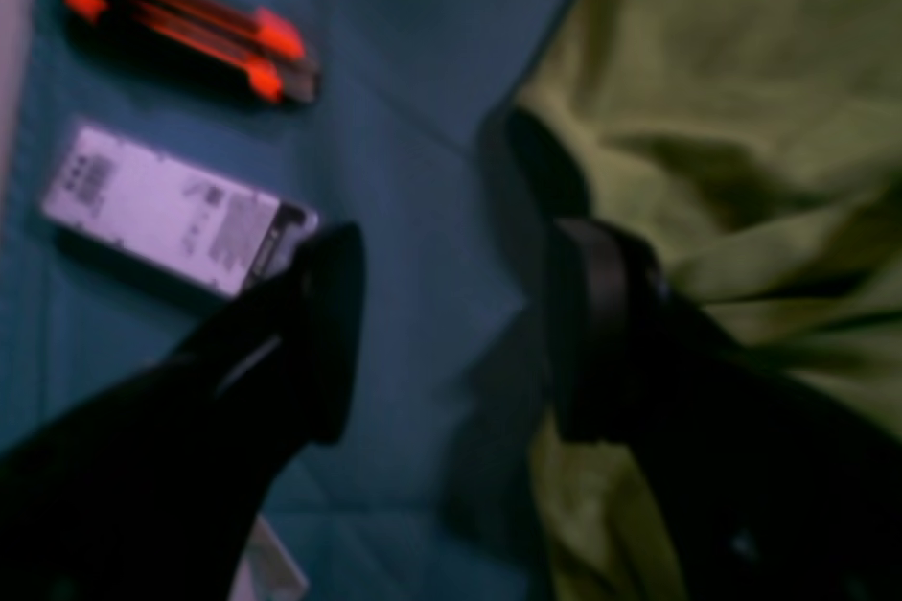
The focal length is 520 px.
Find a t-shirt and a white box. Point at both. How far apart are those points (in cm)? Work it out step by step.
T-shirt: at (807, 131), depth ≈ 20.1 cm
White box: at (173, 211), depth ≈ 22.4 cm
Difference in the image plane ≈ 26.1 cm
Depth difference = 22.4 - 20.1 = 2.3 cm
Total distance = √(difference in the image plane² + depth difference²) = √(26.1² + 2.3²) = 26.2 cm
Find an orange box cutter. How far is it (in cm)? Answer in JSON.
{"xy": [184, 24], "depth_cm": 23.8}
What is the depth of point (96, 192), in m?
0.23
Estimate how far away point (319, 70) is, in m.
0.24
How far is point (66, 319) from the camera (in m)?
0.24
